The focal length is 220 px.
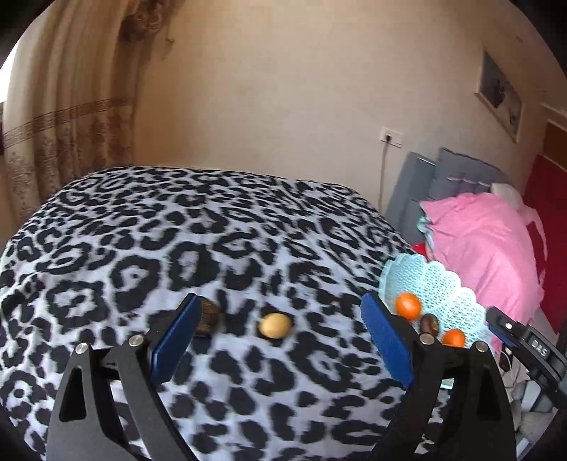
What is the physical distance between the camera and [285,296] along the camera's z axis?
24.9 centimetres

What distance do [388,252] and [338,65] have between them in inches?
42.66

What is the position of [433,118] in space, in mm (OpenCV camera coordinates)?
(1044, -795, 1065)

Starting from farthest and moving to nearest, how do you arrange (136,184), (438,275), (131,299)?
1. (136,184)
2. (438,275)
3. (131,299)

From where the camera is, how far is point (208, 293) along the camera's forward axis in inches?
8.89

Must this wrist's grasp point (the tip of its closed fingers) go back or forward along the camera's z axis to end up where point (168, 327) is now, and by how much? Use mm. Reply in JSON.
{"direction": "back", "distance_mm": 57}

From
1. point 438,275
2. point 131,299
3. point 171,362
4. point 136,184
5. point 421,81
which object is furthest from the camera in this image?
point 421,81

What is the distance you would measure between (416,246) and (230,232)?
1255 mm

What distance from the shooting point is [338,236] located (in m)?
0.37

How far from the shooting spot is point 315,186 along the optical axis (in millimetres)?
529

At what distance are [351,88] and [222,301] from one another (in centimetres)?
124.2

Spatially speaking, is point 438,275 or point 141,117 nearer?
point 438,275

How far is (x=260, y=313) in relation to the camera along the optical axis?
0.22 metres

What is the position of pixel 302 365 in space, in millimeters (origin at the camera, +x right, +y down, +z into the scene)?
(20, 127, 184)

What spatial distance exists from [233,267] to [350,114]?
45.80 inches

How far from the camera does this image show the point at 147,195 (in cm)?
33.9

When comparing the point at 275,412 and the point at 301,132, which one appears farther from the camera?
the point at 301,132

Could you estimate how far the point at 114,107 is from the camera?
2.440 ft

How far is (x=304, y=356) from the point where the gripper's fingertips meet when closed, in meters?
0.11

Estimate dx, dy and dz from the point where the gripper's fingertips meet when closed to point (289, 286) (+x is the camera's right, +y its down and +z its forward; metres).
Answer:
(0.011, 0.029, 0.132)

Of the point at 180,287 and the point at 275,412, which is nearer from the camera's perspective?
the point at 275,412

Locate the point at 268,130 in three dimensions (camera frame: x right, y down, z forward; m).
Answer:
(-0.069, -0.555, 1.074)

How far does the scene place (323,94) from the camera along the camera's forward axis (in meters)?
0.98

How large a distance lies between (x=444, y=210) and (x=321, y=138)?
0.86 meters

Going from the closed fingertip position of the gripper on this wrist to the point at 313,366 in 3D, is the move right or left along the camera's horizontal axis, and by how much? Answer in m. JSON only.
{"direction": "right", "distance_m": 0.032}

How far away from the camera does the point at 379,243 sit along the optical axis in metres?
0.39

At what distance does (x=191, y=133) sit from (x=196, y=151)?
0.340ft
